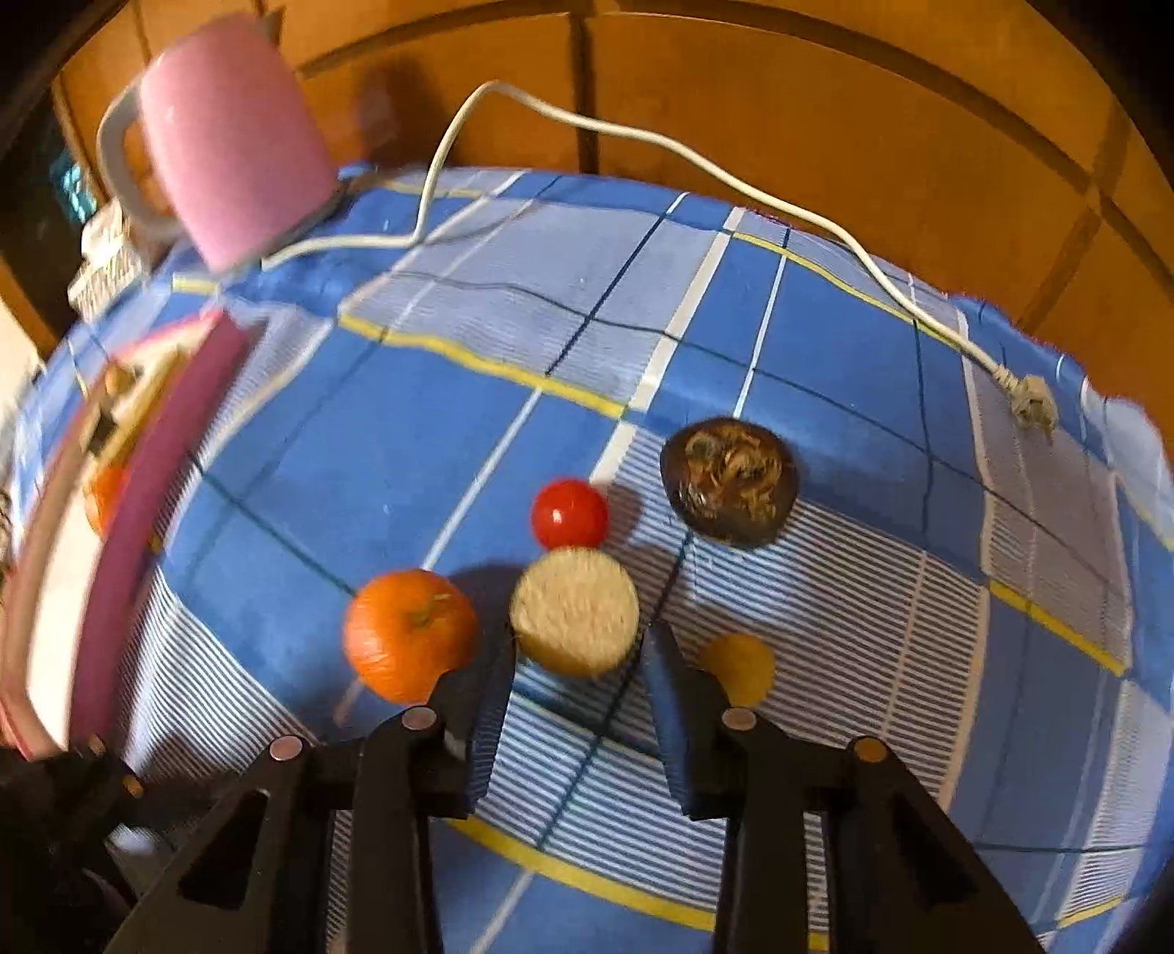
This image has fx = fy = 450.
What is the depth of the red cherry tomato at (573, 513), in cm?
13.7
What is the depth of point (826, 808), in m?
0.062
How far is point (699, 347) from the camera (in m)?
0.185
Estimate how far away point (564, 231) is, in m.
0.232
